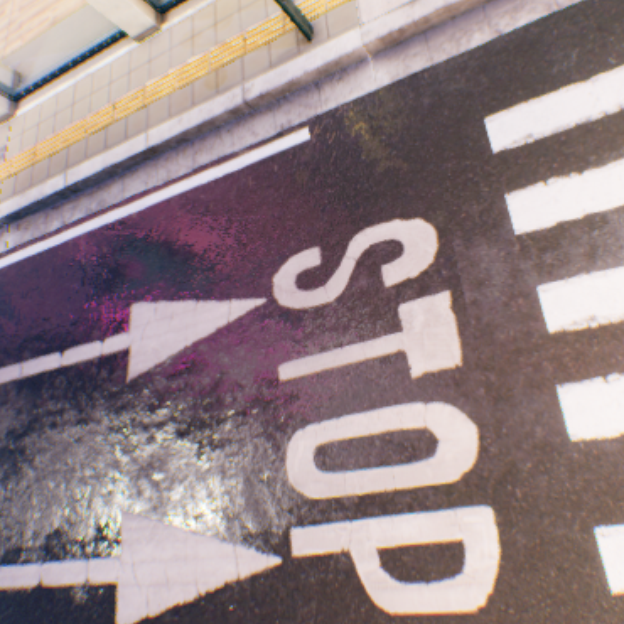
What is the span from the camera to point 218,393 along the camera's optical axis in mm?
5044

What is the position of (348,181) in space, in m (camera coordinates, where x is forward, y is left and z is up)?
(4.79, -0.34, 1.21)

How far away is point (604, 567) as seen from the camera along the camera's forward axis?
3.29m

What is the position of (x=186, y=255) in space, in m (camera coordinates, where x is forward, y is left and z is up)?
(5.65, 1.30, 0.62)

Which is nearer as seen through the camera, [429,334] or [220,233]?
[429,334]

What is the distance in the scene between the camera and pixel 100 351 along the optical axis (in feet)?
19.7

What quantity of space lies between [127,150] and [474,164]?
4.10 meters

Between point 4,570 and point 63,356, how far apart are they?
7.06 ft

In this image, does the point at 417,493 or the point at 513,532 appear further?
the point at 417,493

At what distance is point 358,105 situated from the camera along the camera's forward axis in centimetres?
491

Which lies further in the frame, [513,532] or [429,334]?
[429,334]

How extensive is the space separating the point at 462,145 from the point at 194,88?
3.23m

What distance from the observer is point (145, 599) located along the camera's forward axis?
4.98 metres

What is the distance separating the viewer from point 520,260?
386 cm

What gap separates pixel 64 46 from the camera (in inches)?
299

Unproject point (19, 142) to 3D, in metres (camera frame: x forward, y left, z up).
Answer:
(7.57, 4.11, 2.43)

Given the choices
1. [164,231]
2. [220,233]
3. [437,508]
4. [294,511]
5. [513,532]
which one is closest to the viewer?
[513,532]

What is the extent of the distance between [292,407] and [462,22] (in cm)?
367

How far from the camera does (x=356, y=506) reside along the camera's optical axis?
416cm

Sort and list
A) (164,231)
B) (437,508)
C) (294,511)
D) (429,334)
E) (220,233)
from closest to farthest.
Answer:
(437,508)
(429,334)
(294,511)
(220,233)
(164,231)

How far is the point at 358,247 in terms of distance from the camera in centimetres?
459

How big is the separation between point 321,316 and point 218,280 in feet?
4.15

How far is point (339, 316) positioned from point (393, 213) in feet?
3.22
